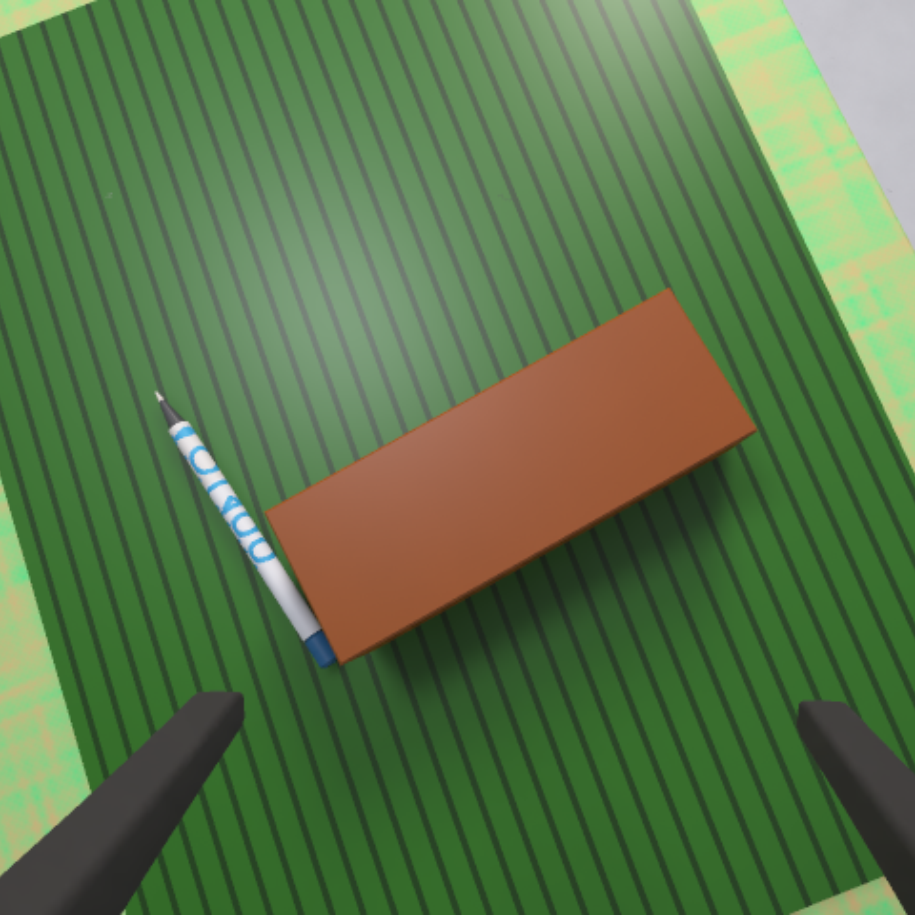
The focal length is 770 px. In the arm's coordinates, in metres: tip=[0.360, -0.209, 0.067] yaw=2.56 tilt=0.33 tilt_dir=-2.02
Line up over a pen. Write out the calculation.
Pen: at (248, 536)
Spot straight below the gripper: (541, 631)
Offset right in the picture ≈ -0.097 m
Offset up in the picture ≈ 0.029 m
Picture right, in the arm's axes = (cos(yaw), sin(yaw)) = (cos(2.56), sin(2.56)) = (-0.836, 0.549)
Picture up, in the arm's axes = (-sin(yaw), cos(yaw)) = (-0.549, -0.836)
Move = offset right × picture right + offset up × picture up = -0.097 × (-0.836, 0.549) + 0.029 × (-0.549, -0.836) = (0.065, -0.077) m
Goal = tip + move = (0.360, -0.209) + (0.065, -0.077) = (0.425, -0.286) m
Length of the move = √(0.065² + (-0.077)²) = 0.101 m
Lined up to begin with (within 0.02 m)? 0.101 ≥ 0.02, so no
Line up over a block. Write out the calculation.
Block: at (508, 475)
Spot straight below the gripper: (541, 631)
Offset right in the picture ≈ -0.010 m
Offset up in the picture ≈ 0.046 m
Picture right, in the arm's axes = (cos(yaw), sin(yaw)) = (cos(2.56), sin(2.56)) = (-0.836, 0.549)
Picture up, in the arm's axes = (-sin(yaw), cos(yaw)) = (-0.549, -0.836)
Move = offset right × picture right + offset up × picture up = -0.010 × (-0.836, 0.549) + 0.046 × (-0.549, -0.836) = (-0.017, -0.044) m
Goal = tip + move = (0.360, -0.209) + (-0.017, -0.044) = (0.343, -0.253) m
Length of the move = √((-0.017)² + (-0.044)²) = 0.047 m
Lined up to begin with (within 0.02 m)? 0.047 ≥ 0.02, so no
